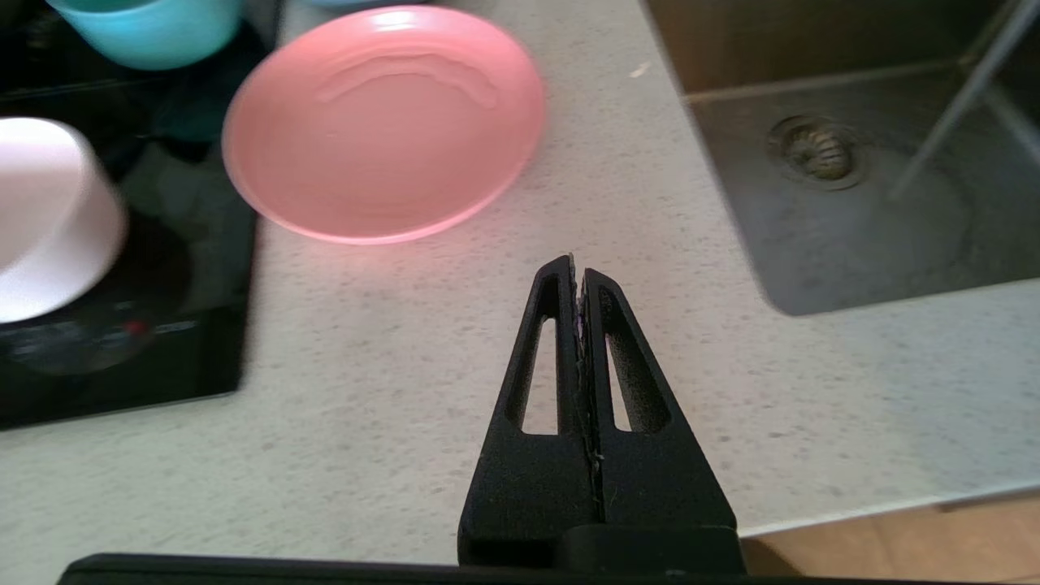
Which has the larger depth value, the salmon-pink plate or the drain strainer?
The drain strainer

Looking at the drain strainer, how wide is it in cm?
11.2 centimetres

